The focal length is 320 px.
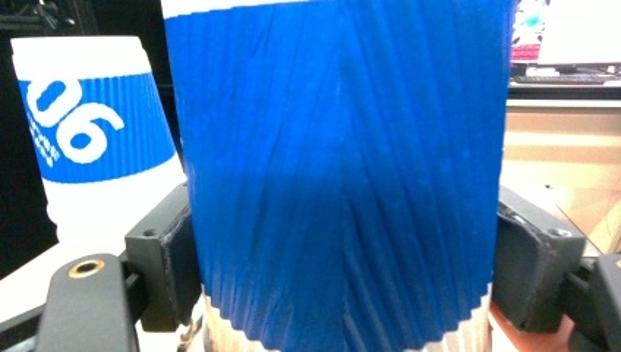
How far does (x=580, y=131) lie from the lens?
1308mm

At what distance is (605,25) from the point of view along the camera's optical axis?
1443mm

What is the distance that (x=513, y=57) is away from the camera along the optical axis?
5.116 feet

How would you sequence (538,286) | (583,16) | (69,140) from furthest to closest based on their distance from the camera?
1. (583,16)
2. (69,140)
3. (538,286)

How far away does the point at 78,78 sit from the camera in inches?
6.12

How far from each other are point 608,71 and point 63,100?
81.91 inches

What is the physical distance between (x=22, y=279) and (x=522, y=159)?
1.667 meters

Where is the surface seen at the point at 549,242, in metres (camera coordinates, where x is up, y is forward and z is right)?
(-0.013, 0.063, 0.048)

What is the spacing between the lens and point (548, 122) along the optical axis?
132.2cm

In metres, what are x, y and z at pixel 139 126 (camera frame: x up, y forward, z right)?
(0.027, 0.175, -0.093)

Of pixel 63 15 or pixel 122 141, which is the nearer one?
pixel 122 141

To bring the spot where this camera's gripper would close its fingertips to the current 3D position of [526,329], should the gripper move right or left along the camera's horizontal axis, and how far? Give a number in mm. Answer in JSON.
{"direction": "right", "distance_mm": 40}

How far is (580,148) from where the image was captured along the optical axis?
1334 mm

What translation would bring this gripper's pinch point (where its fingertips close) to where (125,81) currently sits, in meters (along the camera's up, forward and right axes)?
(0.056, 0.055, -0.106)

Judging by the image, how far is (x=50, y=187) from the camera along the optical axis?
169 mm

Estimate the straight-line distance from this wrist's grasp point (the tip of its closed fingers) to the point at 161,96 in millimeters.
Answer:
1312

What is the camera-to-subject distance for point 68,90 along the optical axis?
15.5 cm

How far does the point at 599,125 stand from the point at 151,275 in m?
1.734

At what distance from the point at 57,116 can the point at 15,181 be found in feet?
3.886

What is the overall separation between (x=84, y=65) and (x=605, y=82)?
4.379 ft

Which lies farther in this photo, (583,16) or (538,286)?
(583,16)

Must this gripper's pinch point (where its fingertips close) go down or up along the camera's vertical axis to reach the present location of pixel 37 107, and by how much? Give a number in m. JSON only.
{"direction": "up", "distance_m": 0.040}

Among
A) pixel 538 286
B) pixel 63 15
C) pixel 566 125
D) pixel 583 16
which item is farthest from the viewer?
pixel 583 16

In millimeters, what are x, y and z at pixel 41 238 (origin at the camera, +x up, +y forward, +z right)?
(-213, 1074, -911)

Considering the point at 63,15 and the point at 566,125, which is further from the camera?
the point at 566,125

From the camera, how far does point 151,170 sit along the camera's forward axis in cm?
17.9
